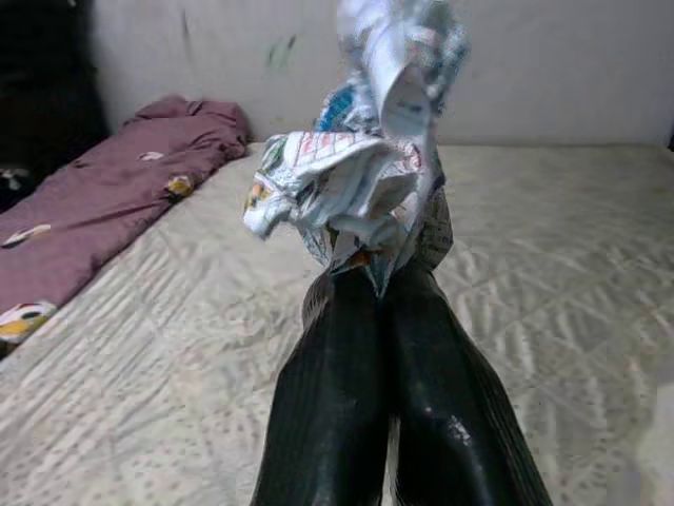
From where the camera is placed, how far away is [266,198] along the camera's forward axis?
7.6cm

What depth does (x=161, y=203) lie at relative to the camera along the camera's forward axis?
1028 millimetres

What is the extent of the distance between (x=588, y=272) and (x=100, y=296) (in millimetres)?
858

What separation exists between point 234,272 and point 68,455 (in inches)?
14.82

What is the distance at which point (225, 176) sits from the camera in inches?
46.54

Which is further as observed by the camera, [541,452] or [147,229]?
[147,229]

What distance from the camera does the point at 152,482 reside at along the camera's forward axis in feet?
1.54

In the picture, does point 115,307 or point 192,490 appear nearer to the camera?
point 192,490

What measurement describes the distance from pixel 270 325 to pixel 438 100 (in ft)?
2.03

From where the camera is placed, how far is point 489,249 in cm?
80.5

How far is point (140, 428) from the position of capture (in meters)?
0.53

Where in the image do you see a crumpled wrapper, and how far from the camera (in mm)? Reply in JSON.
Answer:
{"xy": [358, 169], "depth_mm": 73}

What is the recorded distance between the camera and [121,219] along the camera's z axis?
3.137 feet

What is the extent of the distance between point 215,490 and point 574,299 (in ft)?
1.90

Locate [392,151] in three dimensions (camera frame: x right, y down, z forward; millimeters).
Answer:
(10, -17, 74)

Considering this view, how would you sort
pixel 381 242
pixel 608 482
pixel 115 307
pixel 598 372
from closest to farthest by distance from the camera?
pixel 381 242
pixel 608 482
pixel 598 372
pixel 115 307

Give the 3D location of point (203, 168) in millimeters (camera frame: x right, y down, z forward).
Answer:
(-367, -228, 1174)

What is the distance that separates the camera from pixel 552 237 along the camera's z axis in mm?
827
